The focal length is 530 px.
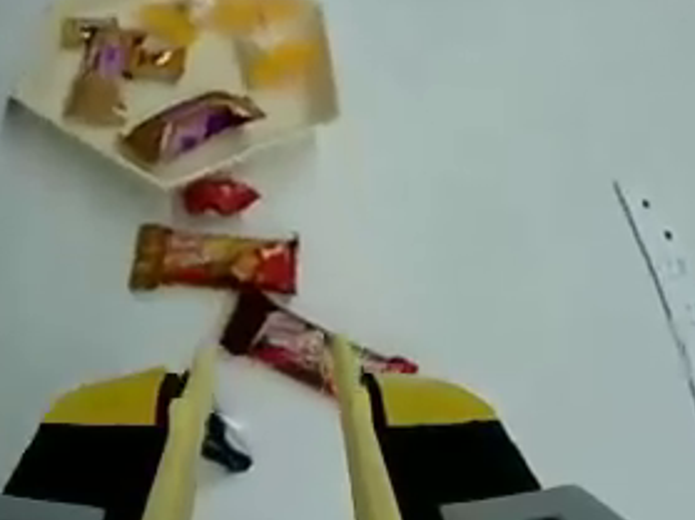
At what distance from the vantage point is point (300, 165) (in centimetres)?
31.9

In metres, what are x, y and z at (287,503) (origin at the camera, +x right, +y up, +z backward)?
(-0.024, -0.116, -0.227)

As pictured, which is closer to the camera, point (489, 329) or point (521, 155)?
point (489, 329)

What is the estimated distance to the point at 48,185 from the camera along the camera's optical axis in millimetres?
262

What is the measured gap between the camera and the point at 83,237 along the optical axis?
0.256 meters

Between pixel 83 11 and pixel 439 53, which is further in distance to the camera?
pixel 439 53

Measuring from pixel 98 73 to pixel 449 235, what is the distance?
0.786ft

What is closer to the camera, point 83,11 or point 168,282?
point 168,282

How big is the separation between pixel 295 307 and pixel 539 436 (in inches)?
6.26

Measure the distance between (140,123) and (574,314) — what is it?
29.7 centimetres

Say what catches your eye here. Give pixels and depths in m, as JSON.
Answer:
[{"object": "small red sweet", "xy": [220, 195], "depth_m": 0.273}, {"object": "orange-brown bar", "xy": [212, 260], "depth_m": 0.259}, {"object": "tray", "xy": [312, 90], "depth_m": 0.330}, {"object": "white bench", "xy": [534, 185], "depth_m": 0.372}]

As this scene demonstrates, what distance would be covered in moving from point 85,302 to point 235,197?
0.319 ft

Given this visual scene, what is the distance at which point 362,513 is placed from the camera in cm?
7.4

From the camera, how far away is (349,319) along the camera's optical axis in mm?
281

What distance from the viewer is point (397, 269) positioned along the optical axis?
12.01 inches

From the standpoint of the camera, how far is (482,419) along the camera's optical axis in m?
0.091

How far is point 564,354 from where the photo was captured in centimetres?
30.9

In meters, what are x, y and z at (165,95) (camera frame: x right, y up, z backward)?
(-0.115, 0.103, -0.308)
